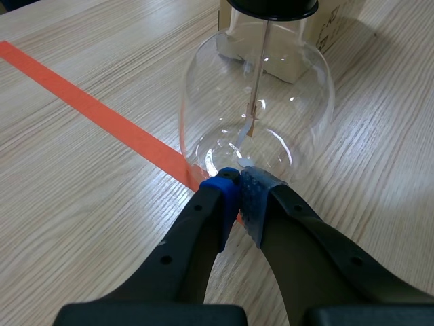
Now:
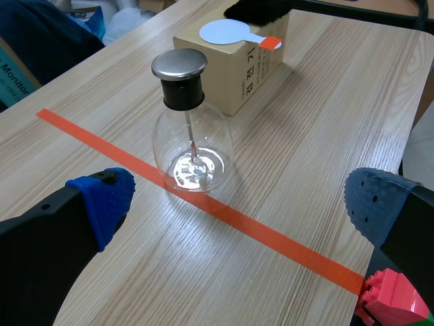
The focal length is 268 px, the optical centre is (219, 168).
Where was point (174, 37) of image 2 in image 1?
out of view
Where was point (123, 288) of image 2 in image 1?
out of view
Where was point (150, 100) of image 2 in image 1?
[168, 47]
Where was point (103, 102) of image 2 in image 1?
[95, 42]
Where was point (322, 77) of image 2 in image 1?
[420, 44]
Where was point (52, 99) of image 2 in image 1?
[18, 30]
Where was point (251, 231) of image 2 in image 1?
hidden
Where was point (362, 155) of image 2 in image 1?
out of view
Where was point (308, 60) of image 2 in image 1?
[395, 21]
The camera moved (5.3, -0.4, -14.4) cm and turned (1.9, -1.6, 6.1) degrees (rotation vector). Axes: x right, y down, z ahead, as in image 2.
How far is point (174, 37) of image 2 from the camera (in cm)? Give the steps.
In image 1: out of view, so can't triangulate
Depth ≈ 36.2 cm
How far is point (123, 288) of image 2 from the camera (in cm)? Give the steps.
In image 1: out of view, so can't triangulate
Depth ≈ 26.8 cm
